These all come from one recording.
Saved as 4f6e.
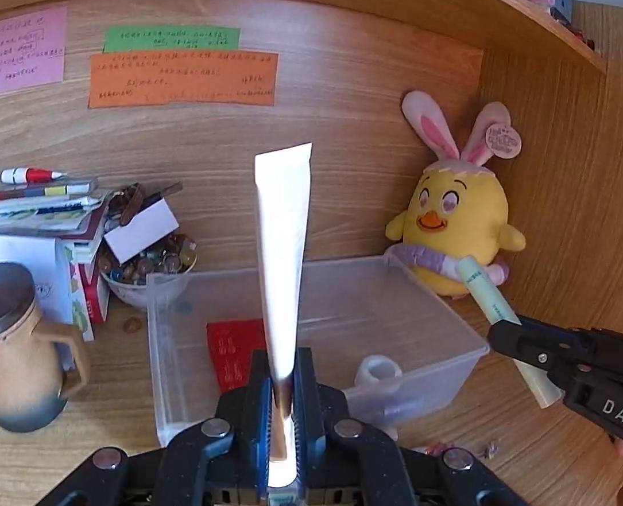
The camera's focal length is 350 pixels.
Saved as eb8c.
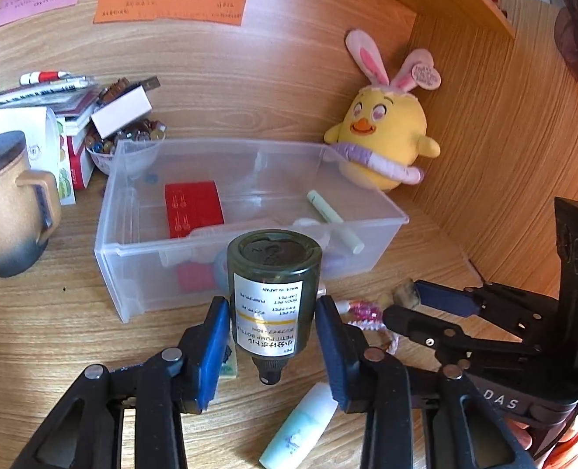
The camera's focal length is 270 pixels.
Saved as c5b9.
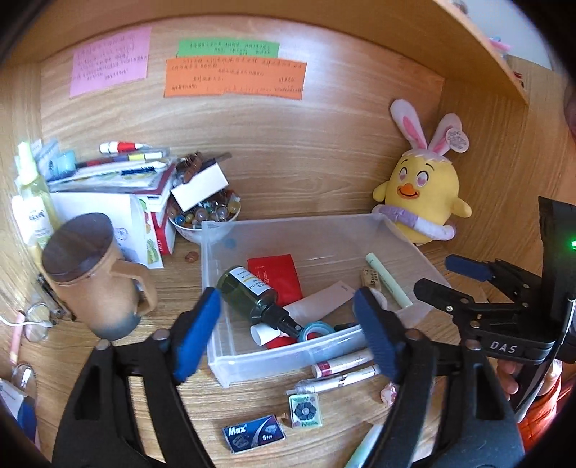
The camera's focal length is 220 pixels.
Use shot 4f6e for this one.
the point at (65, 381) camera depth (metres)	0.22
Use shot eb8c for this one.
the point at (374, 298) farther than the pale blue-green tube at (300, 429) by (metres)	0.12
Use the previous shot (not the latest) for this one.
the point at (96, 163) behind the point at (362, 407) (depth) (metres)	0.19
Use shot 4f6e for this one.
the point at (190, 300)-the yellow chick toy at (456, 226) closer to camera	point at (190, 300)
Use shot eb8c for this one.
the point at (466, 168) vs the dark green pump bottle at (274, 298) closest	dark green pump bottle at (274, 298)
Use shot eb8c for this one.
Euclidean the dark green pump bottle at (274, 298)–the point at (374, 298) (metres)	0.18
